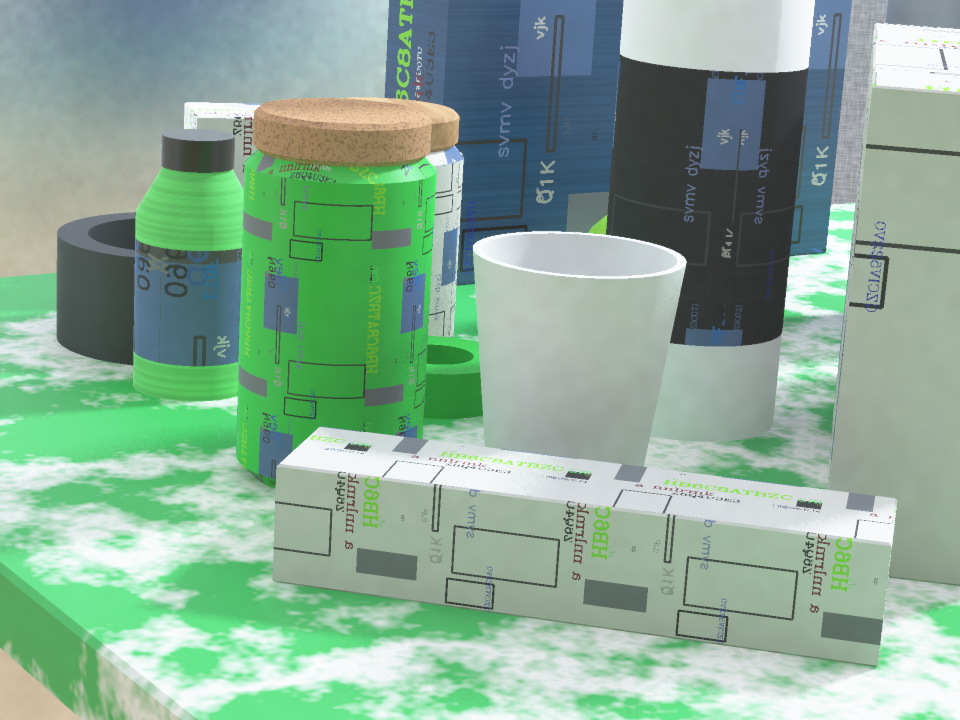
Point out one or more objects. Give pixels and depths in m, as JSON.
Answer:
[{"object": "box", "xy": [587, 543], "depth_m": 0.650}, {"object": "bottle", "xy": [189, 271], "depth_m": 0.853}]

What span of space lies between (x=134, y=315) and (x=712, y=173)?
24.6 cm

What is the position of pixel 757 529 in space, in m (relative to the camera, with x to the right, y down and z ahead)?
(0.084, 0.051, 0.636)

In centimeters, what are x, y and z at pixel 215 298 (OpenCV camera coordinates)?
(-10.8, -2.5, 85.9)

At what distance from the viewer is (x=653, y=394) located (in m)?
0.735

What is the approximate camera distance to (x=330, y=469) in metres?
0.665

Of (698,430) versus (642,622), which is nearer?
(642,622)

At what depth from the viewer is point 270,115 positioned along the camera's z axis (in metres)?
0.736

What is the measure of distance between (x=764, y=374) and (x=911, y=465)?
16.3 centimetres

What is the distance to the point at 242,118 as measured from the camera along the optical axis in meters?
1.006

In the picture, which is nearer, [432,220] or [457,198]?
[432,220]

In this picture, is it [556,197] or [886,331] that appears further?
[556,197]

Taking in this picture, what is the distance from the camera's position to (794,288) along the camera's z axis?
1.138 metres

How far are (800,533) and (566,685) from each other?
0.086m

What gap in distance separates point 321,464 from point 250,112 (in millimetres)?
388

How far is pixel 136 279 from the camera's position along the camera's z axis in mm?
869

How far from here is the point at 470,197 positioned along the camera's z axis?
3.568 feet

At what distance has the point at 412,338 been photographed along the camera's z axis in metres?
0.757
